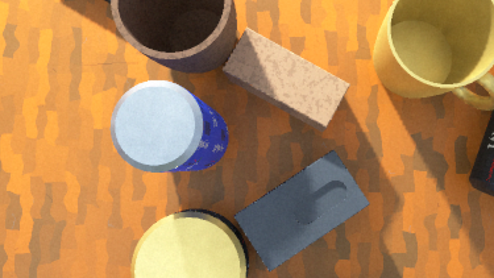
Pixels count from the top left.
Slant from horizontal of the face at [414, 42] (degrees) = 0°
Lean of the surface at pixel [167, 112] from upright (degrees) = 90°
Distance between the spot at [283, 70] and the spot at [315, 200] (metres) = 0.10 m
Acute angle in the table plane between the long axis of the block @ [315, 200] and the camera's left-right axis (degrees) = 33°
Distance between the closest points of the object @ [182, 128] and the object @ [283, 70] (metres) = 0.03 m
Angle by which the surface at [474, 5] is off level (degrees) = 89°
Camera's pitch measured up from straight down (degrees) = 6°
